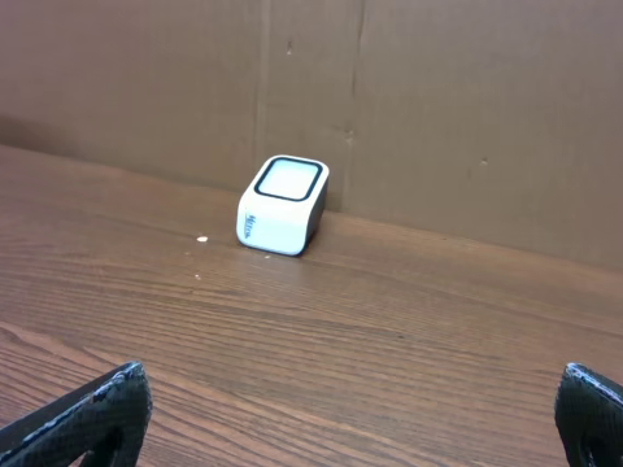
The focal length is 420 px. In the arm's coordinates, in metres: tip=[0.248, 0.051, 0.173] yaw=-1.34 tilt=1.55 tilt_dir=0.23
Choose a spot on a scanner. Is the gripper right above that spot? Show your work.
Scanner: pixel (283, 205)
Where the gripper would land: below the picture
Gap right in the picture ≈ -0.069 m
Gap up in the picture ≈ 0.398 m
Picture right, in the arm's axes = (cos(yaw), sin(yaw)) = (cos(-1.34), sin(-1.34)) = (0.229, -0.973)
Picture up, in the arm's axes = (-sin(yaw), cos(yaw)) = (0.973, 0.229)
Move = gap right * picture right + gap up * picture up = -0.069 * (0.229, -0.973) + 0.398 * (0.973, 0.229) = (0.371, 0.158) m
Goal = tip + move = (0.248, 0.051) + (0.371, 0.158) = (0.619, 0.209) m
Distance to move = sqrt(0.371^2 + 0.158^2) = 0.403 m
Lined up (within 0.02 m)? 0.403 >= 0.02, so no
